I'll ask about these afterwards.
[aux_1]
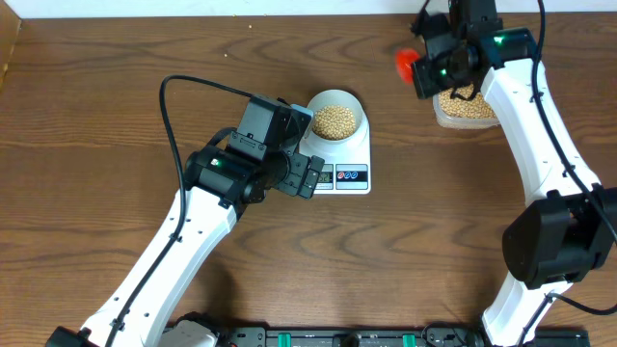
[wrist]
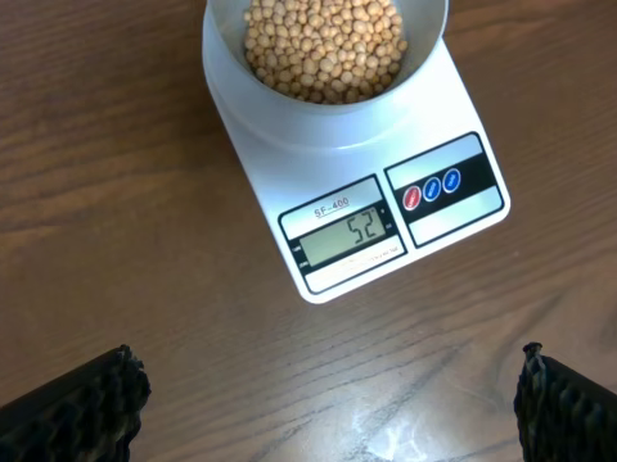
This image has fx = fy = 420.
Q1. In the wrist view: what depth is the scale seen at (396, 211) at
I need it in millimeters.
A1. 262 millimeters

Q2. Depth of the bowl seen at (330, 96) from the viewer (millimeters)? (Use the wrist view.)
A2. 230 millimeters

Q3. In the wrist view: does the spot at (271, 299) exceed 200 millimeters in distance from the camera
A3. yep

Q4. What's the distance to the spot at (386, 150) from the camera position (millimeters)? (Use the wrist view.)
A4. 260 millimeters

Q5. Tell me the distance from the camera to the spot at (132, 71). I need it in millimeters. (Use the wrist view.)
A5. 284 millimeters

